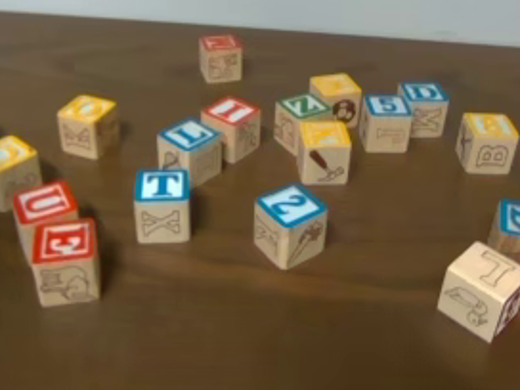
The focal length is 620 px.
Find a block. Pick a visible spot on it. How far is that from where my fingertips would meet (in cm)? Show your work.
Where the fingertips would meet: at (250, 353), depth ≈ 9.5 cm
Block: at (484, 278), depth ≈ 29.8 cm
Ahead = object depth − fingertip depth = 29.8 − 9.5 = 20.3 cm
Right of the fingertips ≈ 11.2 cm
Down from the fingertips ≈ 3.9 cm
Straight-line distance = √(ahead² + right² + down²) = √(20.3² + 11.2² + 3.9²) = 23.5 cm
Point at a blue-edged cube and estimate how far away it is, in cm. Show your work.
Location: (163, 186)
Edges: (162, 171), (162, 241)
Size in pixels = 241 − 171 = 70 px
Real size ≈ 4.0 cm
Depth = focal length × real size ÷ size in pixels = 620 × 4.0 ÷ 70 = 35.4 cm
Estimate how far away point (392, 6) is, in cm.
59.9
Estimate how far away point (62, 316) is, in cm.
30.8
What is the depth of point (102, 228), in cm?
36.4
